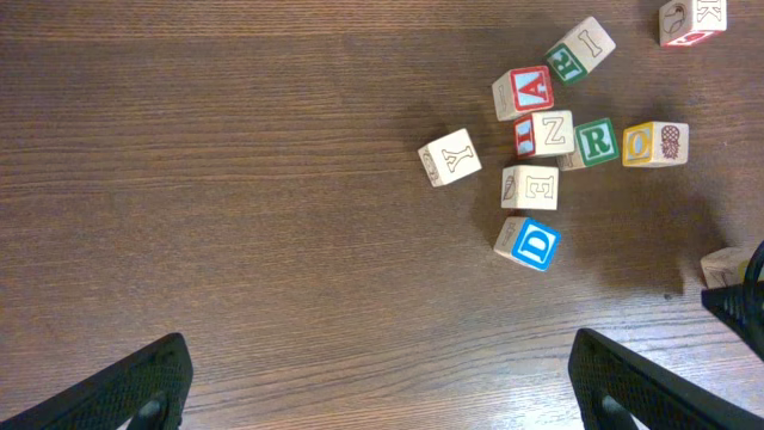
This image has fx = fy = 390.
Input: If you cut the picture in two and binned the half without the green-faced cube at pixel (595, 151), which half, left or right, did you bin?
Output: Left.
Input: Which way should the gripper drift, left or right, to steer clear of the green-faced cube at pixel (595, 151)?
Output: Left.
